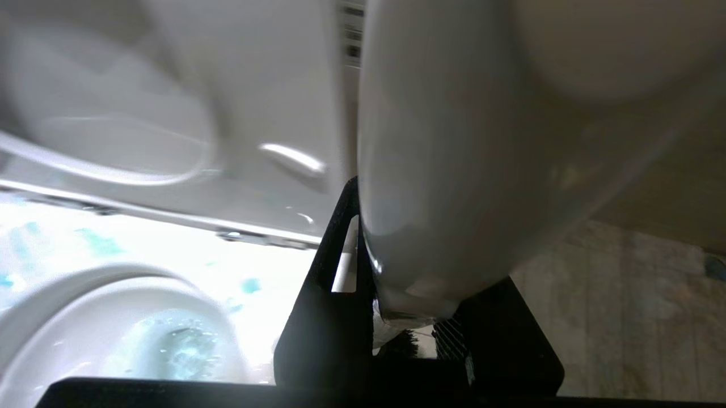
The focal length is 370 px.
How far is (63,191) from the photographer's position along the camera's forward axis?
0.355 meters

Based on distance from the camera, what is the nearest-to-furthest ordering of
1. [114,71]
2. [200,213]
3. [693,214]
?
[114,71] → [200,213] → [693,214]

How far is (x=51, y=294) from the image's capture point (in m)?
0.384

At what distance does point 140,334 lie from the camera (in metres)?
0.495

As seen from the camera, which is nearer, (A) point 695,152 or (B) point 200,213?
(B) point 200,213

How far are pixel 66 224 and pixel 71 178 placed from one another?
0.343 feet

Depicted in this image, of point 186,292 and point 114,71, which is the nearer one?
point 114,71

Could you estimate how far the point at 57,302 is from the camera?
401mm

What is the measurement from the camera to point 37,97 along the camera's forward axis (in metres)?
0.254

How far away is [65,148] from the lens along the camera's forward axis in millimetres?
282

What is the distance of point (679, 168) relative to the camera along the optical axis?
2.063 ft

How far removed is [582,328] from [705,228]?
35.4 cm

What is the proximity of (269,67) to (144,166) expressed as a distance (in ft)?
0.611

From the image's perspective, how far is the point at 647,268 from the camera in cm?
86.9

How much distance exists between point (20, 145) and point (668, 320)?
1148 millimetres

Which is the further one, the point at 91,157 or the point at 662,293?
the point at 662,293

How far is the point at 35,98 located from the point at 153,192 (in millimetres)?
102

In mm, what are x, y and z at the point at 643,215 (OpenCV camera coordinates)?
(624, 23, 807)

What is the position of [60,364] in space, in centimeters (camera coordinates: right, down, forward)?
(-36.8, 19.3, 43.3)

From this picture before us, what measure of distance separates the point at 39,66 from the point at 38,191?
19.2 centimetres

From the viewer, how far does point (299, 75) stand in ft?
0.545

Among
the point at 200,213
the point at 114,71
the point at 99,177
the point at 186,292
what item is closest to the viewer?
the point at 114,71

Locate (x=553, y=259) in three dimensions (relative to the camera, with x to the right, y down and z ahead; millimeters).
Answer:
(447, 131, 861)
